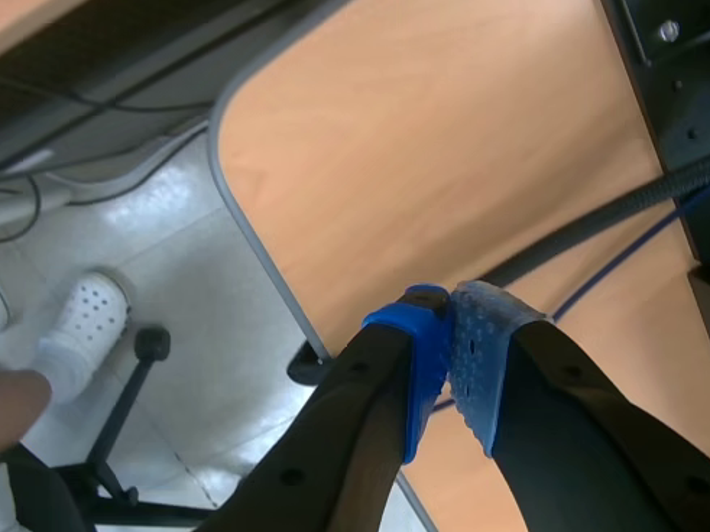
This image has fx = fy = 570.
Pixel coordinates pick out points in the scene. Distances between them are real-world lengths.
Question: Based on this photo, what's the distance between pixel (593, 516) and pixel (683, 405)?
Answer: about 36.2 centimetres

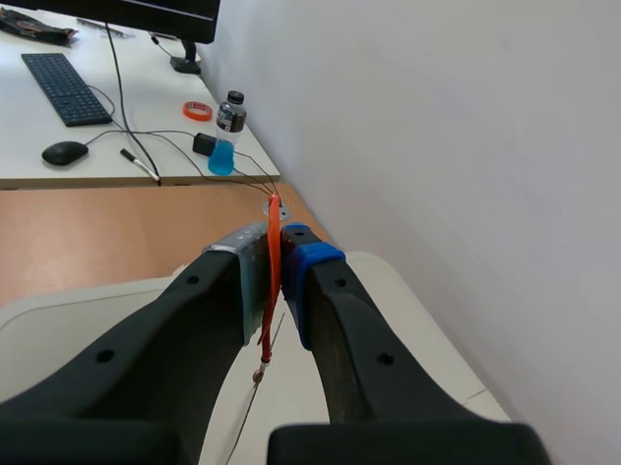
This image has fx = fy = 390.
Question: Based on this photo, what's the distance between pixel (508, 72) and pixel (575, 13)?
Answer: about 10.4 centimetres

